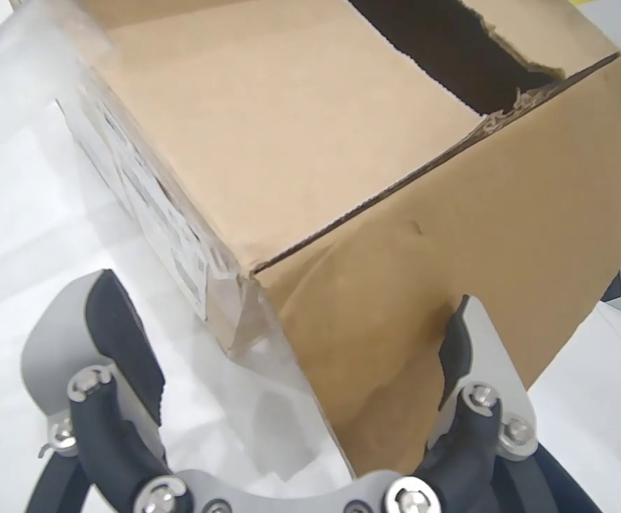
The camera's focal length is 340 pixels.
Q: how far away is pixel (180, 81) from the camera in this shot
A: approximately 0.11 m
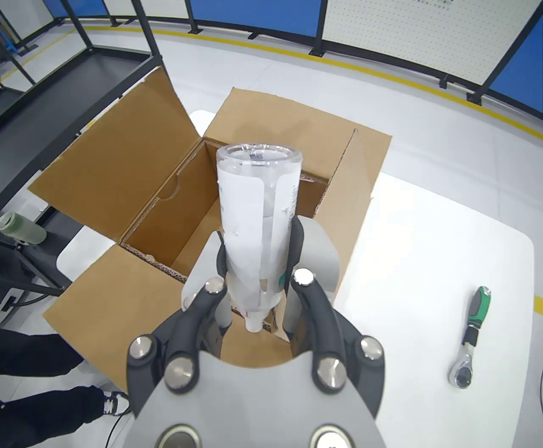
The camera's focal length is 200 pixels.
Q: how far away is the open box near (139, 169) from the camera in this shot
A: approximately 0.30 m
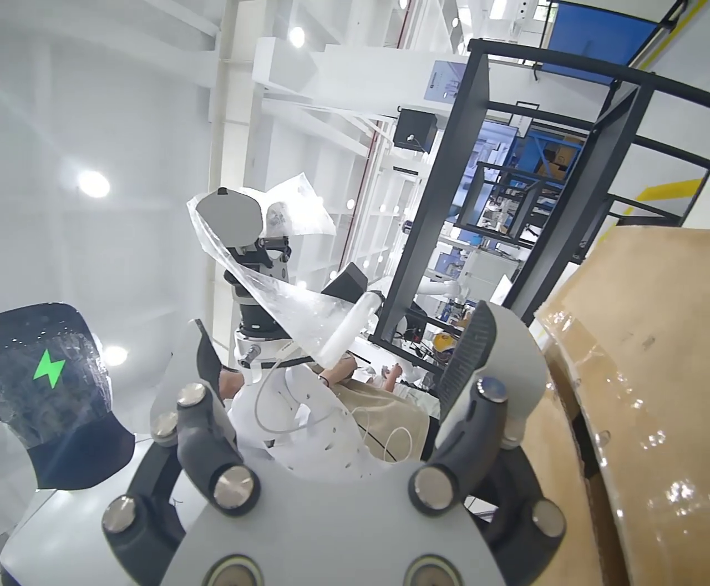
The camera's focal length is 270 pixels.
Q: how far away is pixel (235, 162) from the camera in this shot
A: approximately 3.17 m
